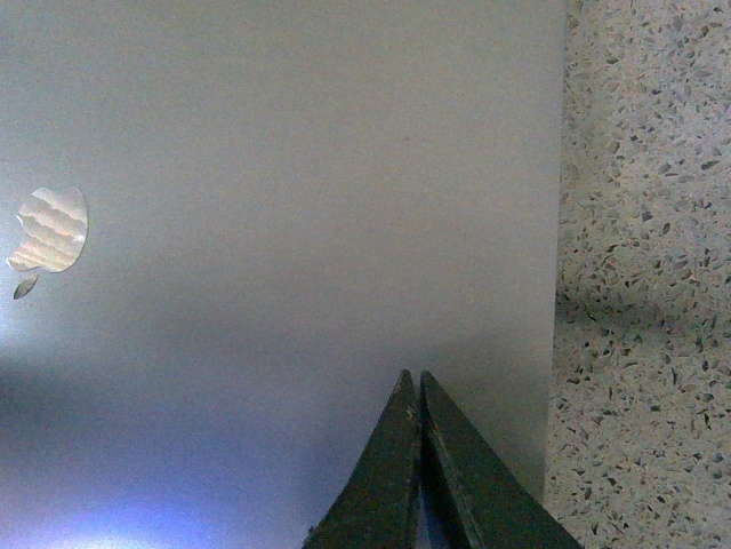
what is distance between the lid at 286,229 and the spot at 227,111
0.037 meters.
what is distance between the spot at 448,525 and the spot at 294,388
0.048 meters.
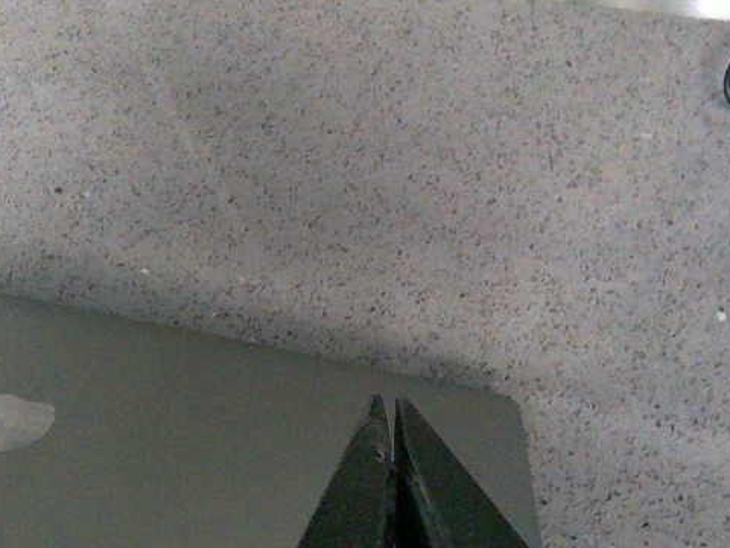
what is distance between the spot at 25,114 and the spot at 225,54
0.118 meters.
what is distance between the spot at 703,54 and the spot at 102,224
0.311 meters.
